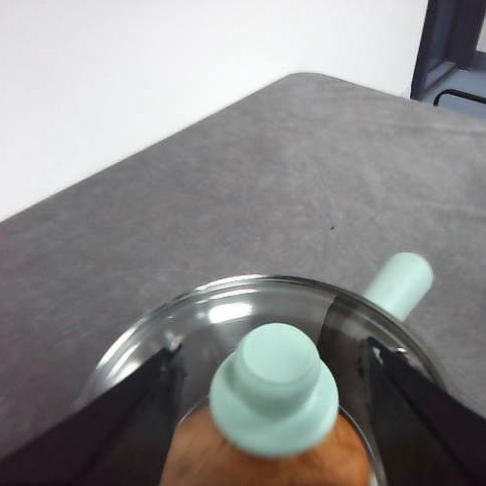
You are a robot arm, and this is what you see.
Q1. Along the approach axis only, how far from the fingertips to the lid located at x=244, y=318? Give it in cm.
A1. about 11.5 cm

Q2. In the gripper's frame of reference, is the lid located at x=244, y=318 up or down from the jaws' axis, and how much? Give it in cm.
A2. 5.5 cm down

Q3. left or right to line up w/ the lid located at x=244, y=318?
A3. left

